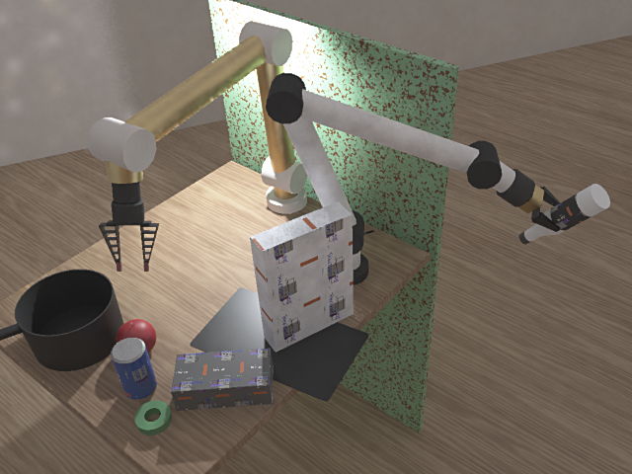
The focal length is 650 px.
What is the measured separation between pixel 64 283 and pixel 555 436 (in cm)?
160.5

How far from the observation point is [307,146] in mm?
1355

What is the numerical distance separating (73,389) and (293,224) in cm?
57.6

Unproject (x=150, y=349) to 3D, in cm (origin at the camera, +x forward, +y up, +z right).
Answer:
(142.2, -24.0, -35.4)

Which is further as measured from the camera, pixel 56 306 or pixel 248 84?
pixel 248 84

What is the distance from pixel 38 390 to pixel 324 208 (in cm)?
159.4

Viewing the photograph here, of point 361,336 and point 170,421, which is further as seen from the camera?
point 361,336

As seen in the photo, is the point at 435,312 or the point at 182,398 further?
the point at 435,312

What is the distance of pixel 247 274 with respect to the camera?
1.629 meters

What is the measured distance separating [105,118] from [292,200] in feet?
2.035

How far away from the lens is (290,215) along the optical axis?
70.94 inches

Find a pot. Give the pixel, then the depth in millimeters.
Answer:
(60, 314), 1547 millimeters

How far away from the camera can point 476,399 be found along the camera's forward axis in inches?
89.29

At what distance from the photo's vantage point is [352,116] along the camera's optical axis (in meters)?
1.314

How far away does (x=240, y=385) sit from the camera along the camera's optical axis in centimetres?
128.8

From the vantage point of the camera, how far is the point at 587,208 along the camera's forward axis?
1.367 meters

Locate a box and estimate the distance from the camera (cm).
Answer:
(222, 379), 130.2 cm

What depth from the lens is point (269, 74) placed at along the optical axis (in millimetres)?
1546

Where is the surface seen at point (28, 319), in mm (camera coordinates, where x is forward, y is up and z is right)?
(1461, -180, -626)
